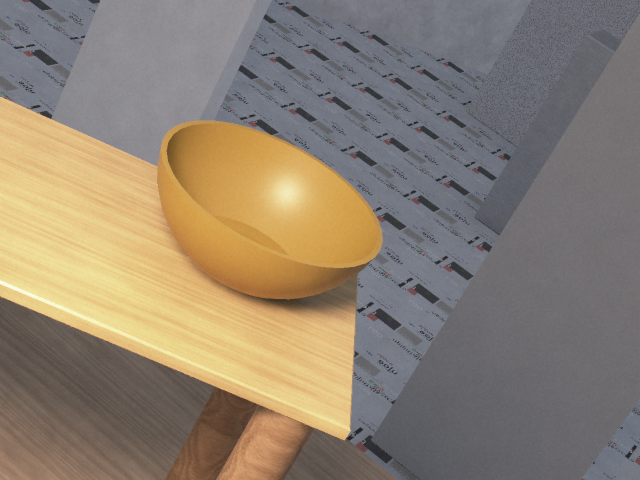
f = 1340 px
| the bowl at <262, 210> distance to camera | 0.7 m |
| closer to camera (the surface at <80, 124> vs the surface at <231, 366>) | The surface at <231, 366> |
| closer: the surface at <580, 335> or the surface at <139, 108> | The surface at <580, 335> |
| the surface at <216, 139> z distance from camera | 0.7 m |
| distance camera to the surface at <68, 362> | 1.0 m |
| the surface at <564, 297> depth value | 2.0 m |
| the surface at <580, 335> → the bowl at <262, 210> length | 1.4 m |
